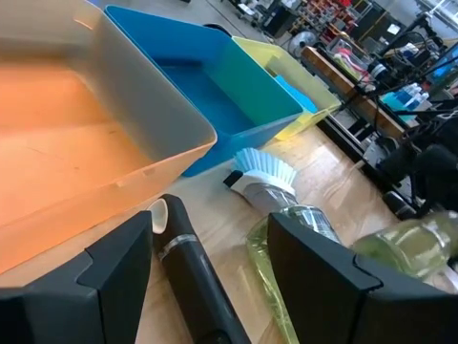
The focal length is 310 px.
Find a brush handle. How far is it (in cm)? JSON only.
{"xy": [195, 277], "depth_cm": 20.0}
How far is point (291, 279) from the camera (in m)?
0.087
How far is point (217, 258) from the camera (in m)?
0.263
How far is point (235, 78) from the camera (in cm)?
49.9
